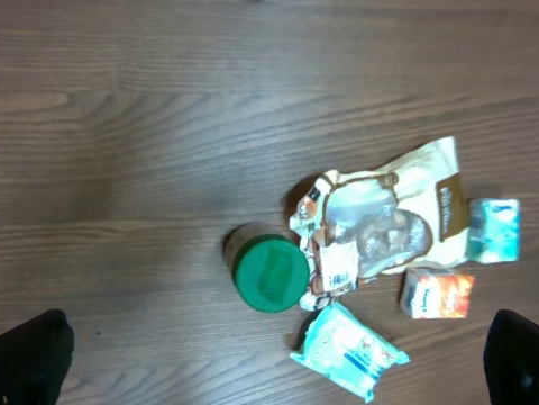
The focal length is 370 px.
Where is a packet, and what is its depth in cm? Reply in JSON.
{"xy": [347, 353], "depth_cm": 40.6}
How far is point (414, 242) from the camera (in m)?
0.401
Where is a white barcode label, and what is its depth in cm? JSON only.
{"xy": [339, 254], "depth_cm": 37.6}
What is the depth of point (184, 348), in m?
0.391
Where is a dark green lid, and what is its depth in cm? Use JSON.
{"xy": [272, 273], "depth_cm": 31.2}
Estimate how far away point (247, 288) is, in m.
0.310
